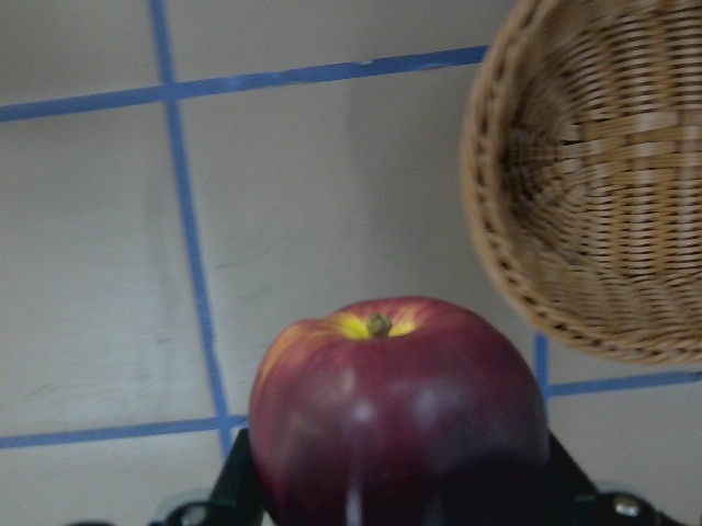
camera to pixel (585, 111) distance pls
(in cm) 32.3 centimetres
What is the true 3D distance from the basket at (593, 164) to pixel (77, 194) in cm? 34.4 centimetres
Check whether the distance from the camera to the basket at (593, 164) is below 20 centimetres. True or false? False
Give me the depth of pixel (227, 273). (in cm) 35.3 centimetres
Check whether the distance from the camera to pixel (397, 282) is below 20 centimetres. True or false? False
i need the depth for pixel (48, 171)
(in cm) 33.8 centimetres
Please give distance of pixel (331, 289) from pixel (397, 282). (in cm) 4.6 centimetres
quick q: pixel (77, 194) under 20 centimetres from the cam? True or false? False
